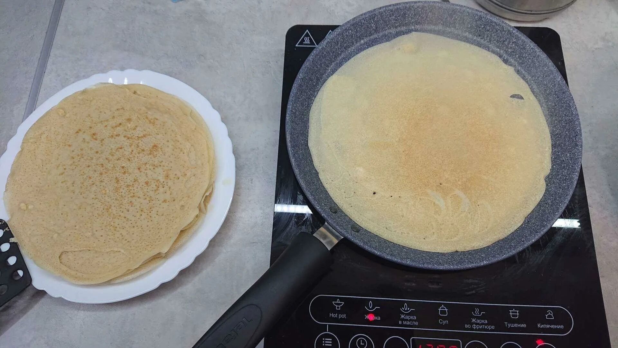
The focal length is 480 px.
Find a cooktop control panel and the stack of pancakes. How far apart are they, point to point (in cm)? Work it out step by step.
Cooktop control panel: at (435, 323), depth ≈ 39.8 cm
Stack of pancakes: at (110, 182), depth ≈ 41.7 cm
Gap in the image plane ≈ 30.0 cm
Depth gap = 41.7 - 39.8 = 1.9 cm
Straight-line distance = sqrt(gap in the image plane^2 + depth gap^2) = sqrt(30.0^2 + 1.9^2) = 30.1 cm
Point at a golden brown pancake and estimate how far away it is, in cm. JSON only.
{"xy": [431, 142], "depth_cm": 44.1}
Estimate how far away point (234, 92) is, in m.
0.498
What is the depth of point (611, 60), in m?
0.506
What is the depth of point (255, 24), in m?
0.533
